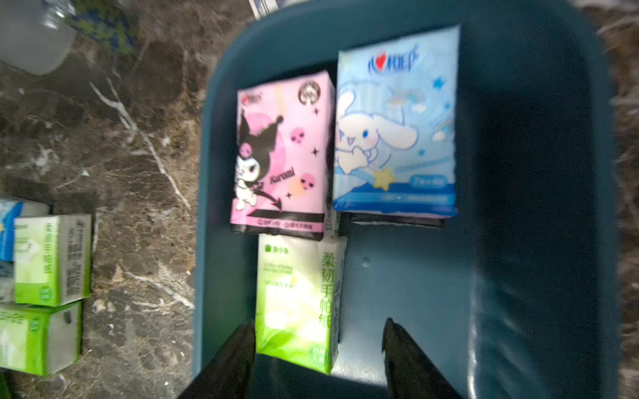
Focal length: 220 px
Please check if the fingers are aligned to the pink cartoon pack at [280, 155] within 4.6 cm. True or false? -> False.
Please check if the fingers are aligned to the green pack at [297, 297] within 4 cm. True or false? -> True.
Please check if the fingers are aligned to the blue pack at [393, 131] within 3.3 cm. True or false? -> False.
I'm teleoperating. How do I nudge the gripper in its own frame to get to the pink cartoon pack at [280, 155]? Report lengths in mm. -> It's 19 mm left, 59 mm up and 46 mm forward.
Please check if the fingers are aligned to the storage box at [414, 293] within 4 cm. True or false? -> False.
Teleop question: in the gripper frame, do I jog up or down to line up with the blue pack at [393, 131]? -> To aim directly at the blue pack at [393, 131], the end effector must shift, in its own frame, up.
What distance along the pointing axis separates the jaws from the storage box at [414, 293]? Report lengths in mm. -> 47 mm.
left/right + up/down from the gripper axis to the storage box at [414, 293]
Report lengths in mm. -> To line the gripper up with the storage box at [414, 293] in its own frame, it should move 64 mm right and 28 mm down.
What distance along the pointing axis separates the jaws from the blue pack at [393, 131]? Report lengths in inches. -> That'd be 1.6 in.
